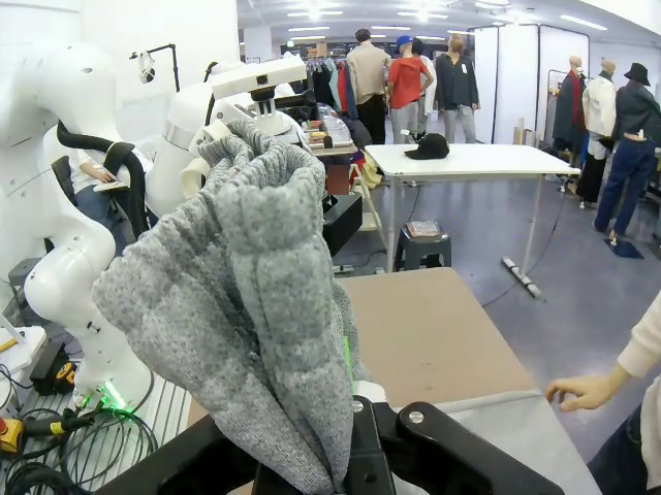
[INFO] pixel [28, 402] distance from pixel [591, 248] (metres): 3.6
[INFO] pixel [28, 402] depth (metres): 0.7
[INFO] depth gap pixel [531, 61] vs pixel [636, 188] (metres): 1.7
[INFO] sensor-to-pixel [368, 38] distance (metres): 3.7
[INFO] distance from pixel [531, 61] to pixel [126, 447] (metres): 5.7
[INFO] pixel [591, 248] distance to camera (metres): 2.7
